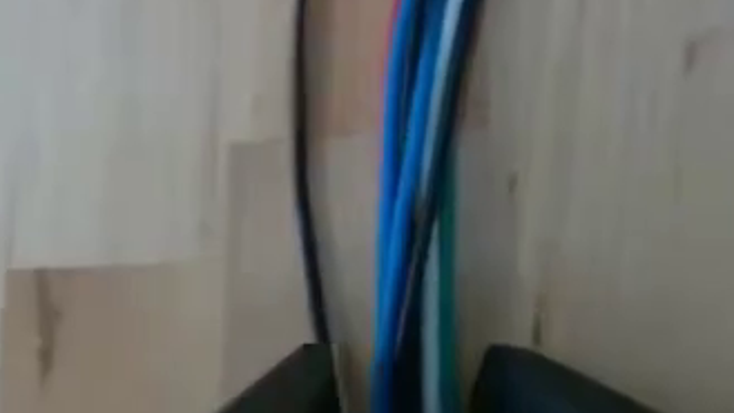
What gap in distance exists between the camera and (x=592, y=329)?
3.40 inches

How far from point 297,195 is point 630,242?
0.042m

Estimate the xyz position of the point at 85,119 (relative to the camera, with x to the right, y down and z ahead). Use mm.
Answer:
(-40, -12, 102)

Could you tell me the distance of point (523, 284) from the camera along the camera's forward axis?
0.088 meters

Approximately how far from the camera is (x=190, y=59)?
0.099 meters

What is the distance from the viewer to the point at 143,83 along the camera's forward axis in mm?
100

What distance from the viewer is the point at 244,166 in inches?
3.80

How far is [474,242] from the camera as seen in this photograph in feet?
0.294

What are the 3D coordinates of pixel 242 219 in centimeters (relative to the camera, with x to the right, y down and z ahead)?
(-1.7, 0.2, 9.6)

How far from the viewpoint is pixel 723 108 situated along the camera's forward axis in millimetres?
86

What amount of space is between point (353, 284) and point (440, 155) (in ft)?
0.065

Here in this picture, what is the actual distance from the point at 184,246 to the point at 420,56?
0.040 m

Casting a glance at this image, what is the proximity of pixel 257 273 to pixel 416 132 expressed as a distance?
1.08 inches

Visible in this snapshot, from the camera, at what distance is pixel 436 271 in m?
0.091

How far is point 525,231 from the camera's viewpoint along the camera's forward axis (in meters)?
0.089

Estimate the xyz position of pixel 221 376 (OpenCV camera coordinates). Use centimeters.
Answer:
(-1.9, 2.3, 9.5)

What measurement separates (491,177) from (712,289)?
29 millimetres
